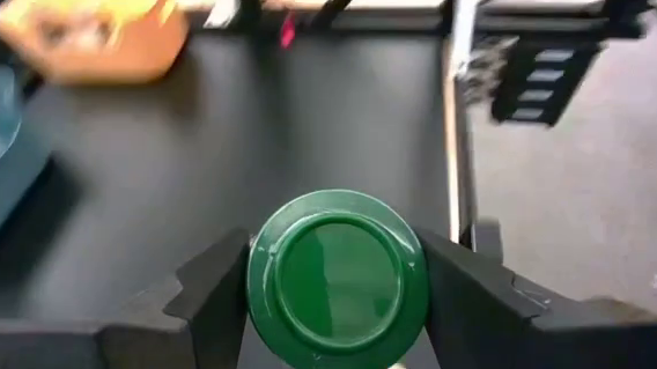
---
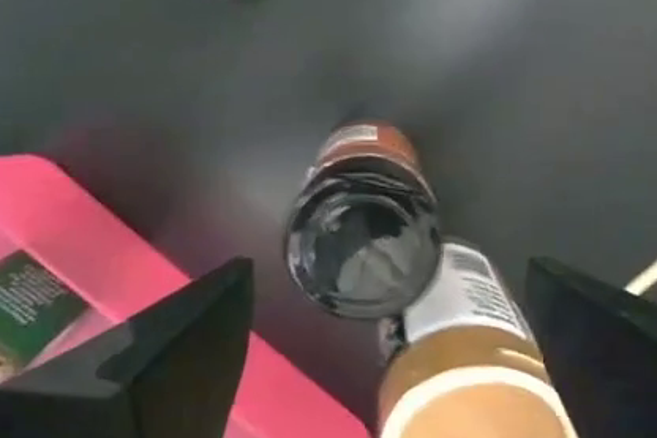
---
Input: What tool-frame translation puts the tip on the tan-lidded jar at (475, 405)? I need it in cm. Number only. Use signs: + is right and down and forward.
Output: (2.6, 5.0, 1.6)
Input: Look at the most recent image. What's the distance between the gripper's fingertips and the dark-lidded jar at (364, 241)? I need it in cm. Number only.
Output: 3.0
